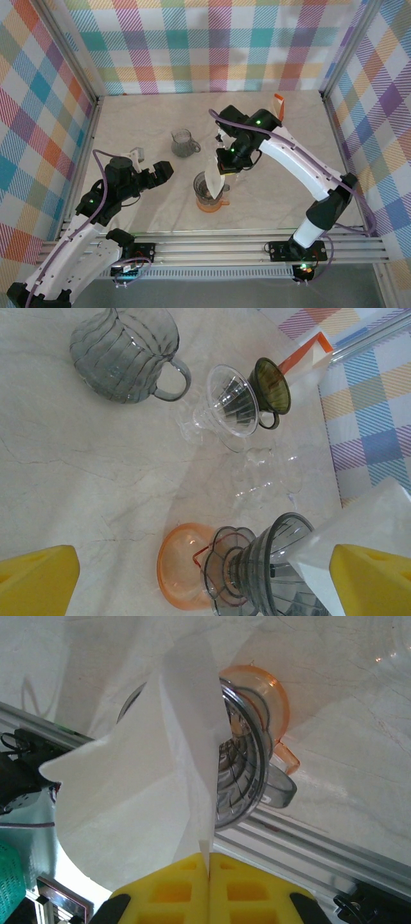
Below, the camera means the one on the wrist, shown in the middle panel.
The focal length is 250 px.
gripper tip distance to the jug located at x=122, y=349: 23.2 cm
